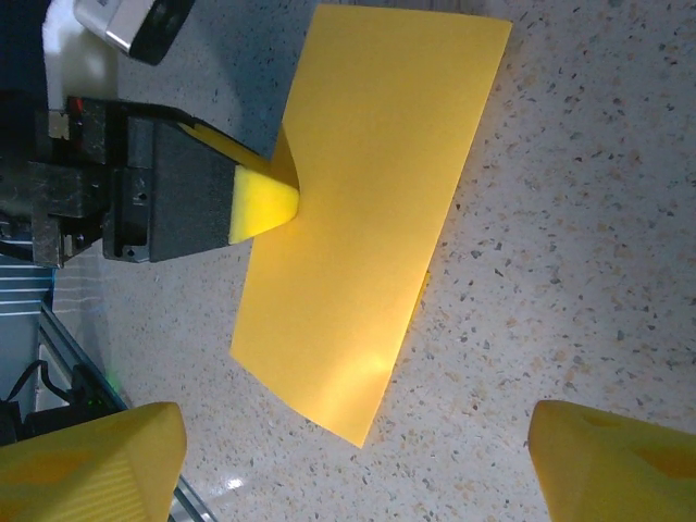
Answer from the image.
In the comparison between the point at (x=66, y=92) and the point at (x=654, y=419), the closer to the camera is the point at (x=654, y=419).
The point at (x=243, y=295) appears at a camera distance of 264 millimeters.
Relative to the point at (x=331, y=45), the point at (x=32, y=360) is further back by 454 millimeters.
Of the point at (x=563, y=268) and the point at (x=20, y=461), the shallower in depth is the point at (x=20, y=461).
